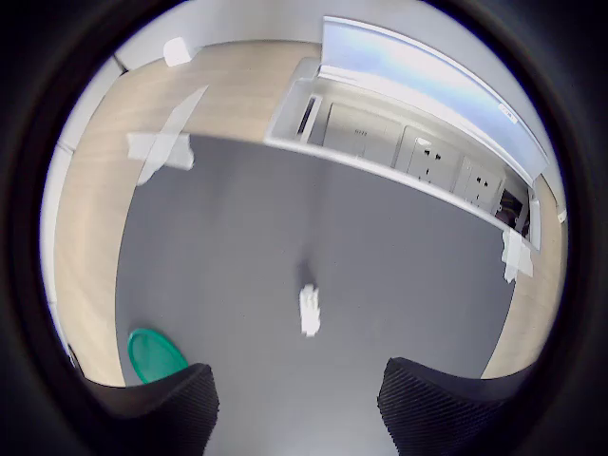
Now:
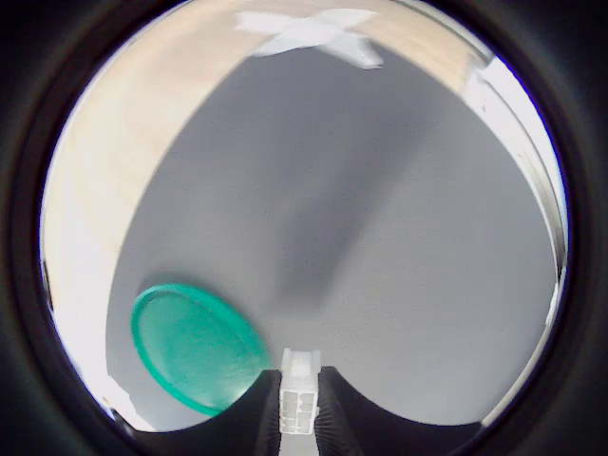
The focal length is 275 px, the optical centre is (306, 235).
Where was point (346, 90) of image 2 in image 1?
[179, 194]
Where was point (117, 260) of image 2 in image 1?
[115, 320]
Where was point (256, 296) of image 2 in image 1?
[171, 321]
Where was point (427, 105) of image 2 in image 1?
[227, 175]
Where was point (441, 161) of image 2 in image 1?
[238, 214]
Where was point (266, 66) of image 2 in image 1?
[144, 193]
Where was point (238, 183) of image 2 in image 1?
[149, 268]
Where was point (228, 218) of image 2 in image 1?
[150, 285]
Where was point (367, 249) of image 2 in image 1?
[206, 285]
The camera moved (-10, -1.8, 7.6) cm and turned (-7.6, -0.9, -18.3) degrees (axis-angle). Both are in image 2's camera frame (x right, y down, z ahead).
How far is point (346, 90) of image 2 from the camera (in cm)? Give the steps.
Same point in image 1: (179, 194)
Lens distortion: too large to triangulate
Depth by eye ≈ 11.1 cm
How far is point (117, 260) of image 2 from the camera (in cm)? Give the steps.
Same point in image 1: (115, 320)
Lens distortion: too large to triangulate
Depth by eye ≈ 11.6 cm
